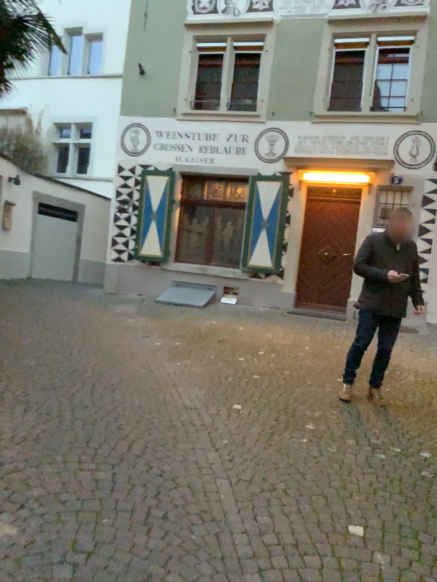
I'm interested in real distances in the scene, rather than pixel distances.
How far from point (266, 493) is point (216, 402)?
4.68ft

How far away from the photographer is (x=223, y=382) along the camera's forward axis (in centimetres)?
459

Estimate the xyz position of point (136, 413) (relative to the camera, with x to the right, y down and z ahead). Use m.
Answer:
(-0.59, 0.94, 3.56)

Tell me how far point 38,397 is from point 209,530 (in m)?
1.81

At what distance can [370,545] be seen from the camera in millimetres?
2252

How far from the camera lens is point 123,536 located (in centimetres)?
209

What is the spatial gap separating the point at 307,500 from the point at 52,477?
4.38 feet

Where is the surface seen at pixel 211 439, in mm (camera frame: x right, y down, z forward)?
(-41, 1046, 3309)

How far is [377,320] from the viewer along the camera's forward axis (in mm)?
4242

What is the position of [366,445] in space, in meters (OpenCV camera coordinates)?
(1.04, 1.12, 3.40)

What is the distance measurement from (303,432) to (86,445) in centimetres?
154

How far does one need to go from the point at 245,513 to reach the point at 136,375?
227 centimetres

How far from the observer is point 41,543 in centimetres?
196

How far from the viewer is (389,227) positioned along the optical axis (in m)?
4.27

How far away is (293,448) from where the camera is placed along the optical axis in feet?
10.7

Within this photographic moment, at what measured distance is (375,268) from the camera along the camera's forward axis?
4250mm

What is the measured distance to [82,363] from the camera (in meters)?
4.54
